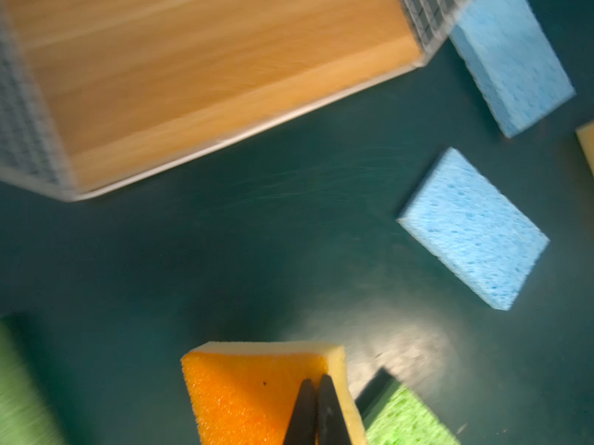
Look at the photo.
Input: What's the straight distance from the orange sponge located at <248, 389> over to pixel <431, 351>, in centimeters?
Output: 17.4 cm
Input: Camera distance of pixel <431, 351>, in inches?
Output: 8.0 in
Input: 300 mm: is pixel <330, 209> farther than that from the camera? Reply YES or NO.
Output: NO
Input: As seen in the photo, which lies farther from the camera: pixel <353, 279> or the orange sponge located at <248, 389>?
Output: Pixel <353, 279>
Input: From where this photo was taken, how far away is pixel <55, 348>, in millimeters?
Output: 185 mm
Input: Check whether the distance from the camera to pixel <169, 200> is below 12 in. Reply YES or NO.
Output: YES
